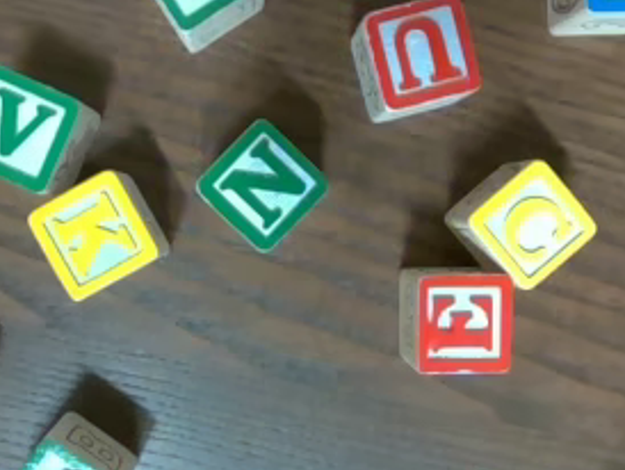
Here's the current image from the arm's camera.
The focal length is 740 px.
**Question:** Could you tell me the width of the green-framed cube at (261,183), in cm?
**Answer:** 3

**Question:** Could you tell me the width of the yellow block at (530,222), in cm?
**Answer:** 3

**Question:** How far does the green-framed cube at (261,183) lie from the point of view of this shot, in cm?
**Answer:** 22

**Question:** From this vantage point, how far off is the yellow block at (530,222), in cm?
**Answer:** 22

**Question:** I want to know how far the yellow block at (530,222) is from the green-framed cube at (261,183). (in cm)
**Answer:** 8

